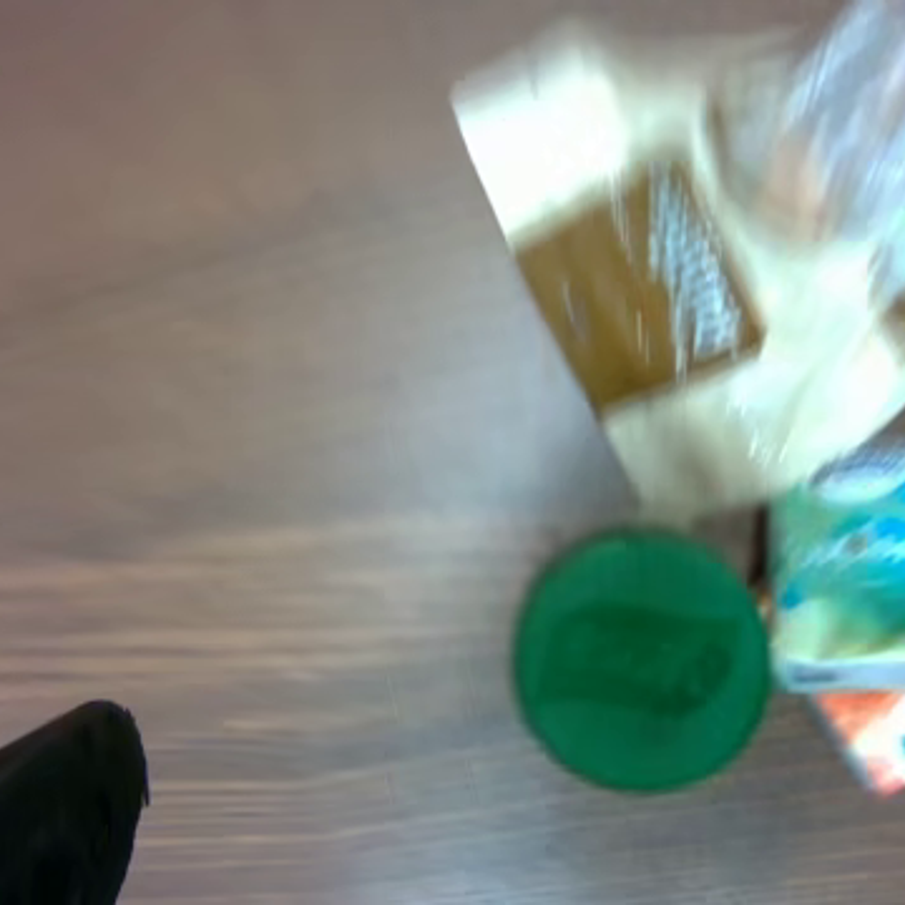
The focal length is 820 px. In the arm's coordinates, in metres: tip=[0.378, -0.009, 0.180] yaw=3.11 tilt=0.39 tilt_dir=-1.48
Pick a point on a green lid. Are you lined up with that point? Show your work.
Green lid: pixel (642, 644)
Spot straight below the gripper: (561, 568)
Error right in the image ≈ 0.021 m
Error up in the image ≈ -0.018 m
Image right, in the arm's axes = (cos(yaw), sin(yaw)) = (cos(3.11), sin(3.11)) = (-1.000, 0.032)
Image up, in the arm's axes = (-sin(yaw), cos(yaw)) = (-0.032, -1.000)
Move = error right × image right + error up × image up = 0.021 × (-1.000, 0.032) + (-0.018) × (-0.032, -1.000) = (-0.020, 0.019) m
Target = tip + move = (0.378, -0.009) + (-0.020, 0.019) = (0.358, 0.010) m
Length of the move = √((-0.020)² + 0.019²) = 0.028 m
Lined up (within 0.02 m)? 0.028 ≥ 0.02, so no
